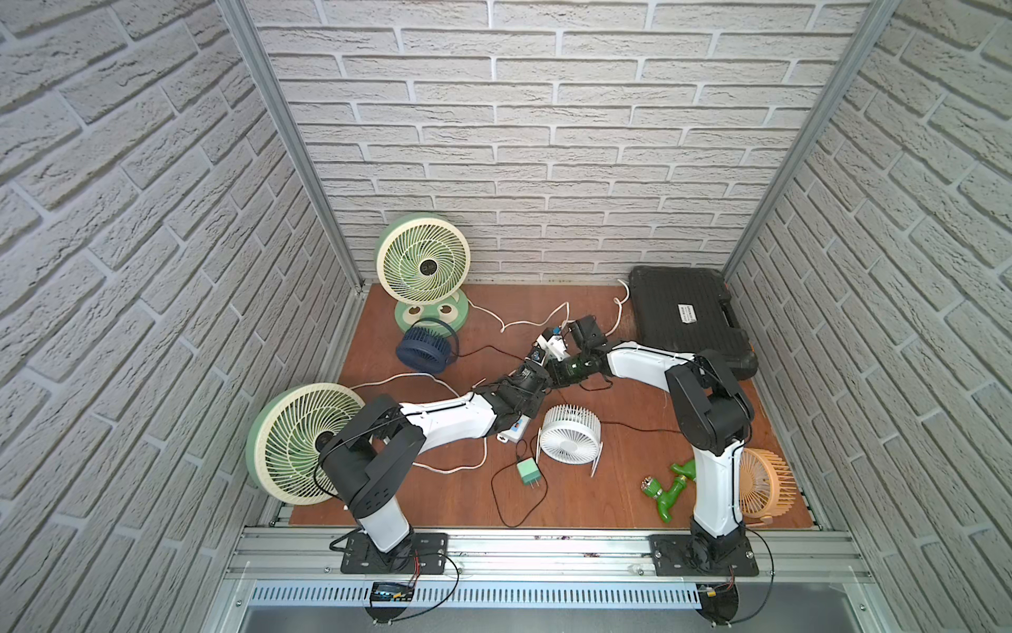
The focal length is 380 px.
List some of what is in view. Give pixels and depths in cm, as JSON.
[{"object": "green usb charger", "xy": [528, 466], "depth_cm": 85.0}, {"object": "small white desk fan", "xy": [571, 433], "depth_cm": 78.7}, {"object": "white power strip cable", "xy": [618, 302], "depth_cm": 112.8}, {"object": "small navy blue fan", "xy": [419, 349], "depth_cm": 92.2}, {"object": "black tool case", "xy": [685, 309], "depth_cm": 106.6}, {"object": "green plastic toy", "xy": [686, 471], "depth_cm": 84.8}]
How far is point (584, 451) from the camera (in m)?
0.81
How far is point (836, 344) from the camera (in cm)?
81.3
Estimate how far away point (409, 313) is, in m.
1.11
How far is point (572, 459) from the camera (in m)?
0.84
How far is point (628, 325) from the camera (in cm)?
113.0
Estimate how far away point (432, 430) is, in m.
0.51
